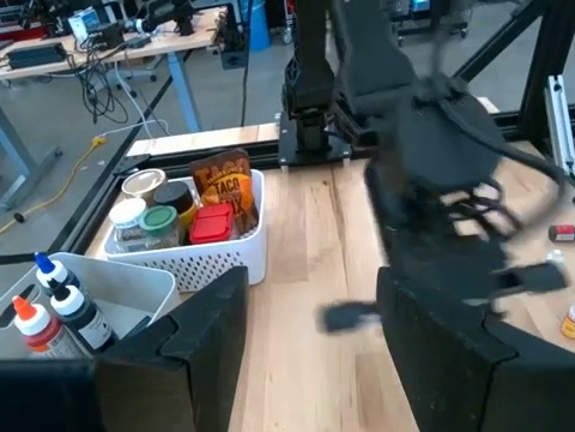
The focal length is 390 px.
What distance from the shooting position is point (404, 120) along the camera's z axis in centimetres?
24.3

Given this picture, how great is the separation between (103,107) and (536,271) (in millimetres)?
3664

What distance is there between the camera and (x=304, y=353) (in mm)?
407

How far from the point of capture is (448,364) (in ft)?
0.230

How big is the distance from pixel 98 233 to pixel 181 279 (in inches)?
8.97

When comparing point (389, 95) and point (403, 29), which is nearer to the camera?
point (389, 95)

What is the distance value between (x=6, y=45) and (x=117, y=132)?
97.1 cm

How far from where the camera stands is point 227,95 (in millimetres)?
3165

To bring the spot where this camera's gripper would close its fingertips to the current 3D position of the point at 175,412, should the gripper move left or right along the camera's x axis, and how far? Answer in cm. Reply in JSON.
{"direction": "left", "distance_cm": 2.4}

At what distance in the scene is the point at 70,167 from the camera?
2.671 m

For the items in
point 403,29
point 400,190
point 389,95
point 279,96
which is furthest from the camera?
point 403,29

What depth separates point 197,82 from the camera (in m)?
3.482

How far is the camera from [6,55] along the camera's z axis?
186.6 centimetres

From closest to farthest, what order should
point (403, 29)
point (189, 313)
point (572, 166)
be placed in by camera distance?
point (189, 313) < point (572, 166) < point (403, 29)

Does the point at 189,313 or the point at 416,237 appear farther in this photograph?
the point at 416,237

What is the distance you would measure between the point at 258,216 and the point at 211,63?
3.728 m

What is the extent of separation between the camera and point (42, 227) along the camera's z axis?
2.159 meters

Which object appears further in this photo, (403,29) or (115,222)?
(403,29)

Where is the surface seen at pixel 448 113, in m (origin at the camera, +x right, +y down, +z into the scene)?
(0.098, -0.063, 0.238)

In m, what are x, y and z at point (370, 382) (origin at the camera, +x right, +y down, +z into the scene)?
(0.080, 0.160, 0.374)

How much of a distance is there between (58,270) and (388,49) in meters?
0.396

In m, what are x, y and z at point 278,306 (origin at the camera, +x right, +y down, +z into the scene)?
(-0.011, 0.107, 0.458)

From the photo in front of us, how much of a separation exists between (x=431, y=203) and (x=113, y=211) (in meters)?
0.365

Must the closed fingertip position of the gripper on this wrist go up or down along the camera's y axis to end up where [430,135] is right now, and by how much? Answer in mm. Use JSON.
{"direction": "up", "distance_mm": 69}

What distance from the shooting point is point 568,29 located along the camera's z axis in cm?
55.4

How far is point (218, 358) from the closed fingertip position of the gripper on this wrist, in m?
0.042

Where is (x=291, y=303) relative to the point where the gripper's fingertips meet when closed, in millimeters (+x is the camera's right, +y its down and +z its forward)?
(-3, 83, 351)
